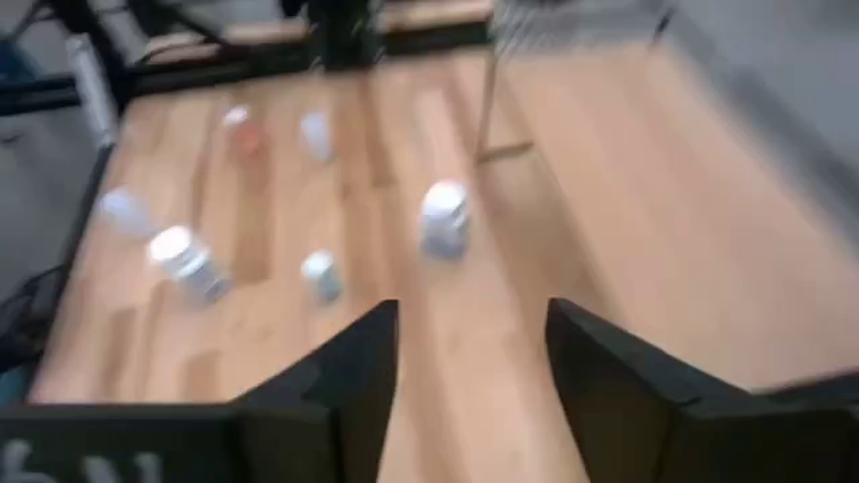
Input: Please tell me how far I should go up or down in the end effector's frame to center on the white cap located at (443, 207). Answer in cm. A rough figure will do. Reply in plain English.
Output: Move the gripper 7 cm down.
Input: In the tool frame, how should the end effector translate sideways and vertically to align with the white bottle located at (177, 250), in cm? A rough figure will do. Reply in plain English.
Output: Shift 26 cm left and 10 cm down.
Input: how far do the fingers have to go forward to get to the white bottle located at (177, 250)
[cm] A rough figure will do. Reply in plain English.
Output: I'd say 30 cm.
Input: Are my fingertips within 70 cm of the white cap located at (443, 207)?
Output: yes
